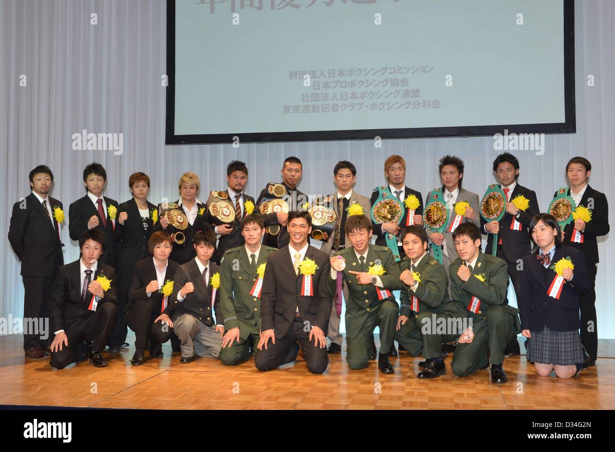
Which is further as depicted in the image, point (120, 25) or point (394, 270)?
point (120, 25)

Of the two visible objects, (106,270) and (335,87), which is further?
(335,87)

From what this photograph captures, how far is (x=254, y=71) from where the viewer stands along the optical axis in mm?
6926

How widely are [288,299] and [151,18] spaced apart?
4.69 m

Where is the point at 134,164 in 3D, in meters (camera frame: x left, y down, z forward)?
(2.25, -0.80, 7.42)

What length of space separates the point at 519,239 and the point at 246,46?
13.0ft

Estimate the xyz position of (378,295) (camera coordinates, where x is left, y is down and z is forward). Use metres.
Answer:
(-0.58, 0.57, 4.68)

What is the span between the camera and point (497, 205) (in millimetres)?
5199

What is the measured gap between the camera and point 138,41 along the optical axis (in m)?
7.39

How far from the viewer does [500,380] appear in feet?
13.2

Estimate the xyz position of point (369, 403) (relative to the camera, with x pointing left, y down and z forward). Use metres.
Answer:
(-0.38, 1.07, 3.45)

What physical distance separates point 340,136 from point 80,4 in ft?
13.1

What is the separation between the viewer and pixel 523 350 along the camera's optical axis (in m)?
5.54

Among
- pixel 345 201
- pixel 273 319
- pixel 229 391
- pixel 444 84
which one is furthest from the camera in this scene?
pixel 444 84

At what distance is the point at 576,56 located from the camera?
6379 mm

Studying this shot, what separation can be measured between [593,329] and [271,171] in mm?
3951

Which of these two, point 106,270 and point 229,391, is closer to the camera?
point 229,391

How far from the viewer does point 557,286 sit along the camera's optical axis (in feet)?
13.7

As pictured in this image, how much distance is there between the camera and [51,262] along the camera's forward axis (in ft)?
18.1

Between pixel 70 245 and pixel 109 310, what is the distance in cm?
307

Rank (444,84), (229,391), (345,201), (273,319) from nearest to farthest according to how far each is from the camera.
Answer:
(229,391), (273,319), (345,201), (444,84)

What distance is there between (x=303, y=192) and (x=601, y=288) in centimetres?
359
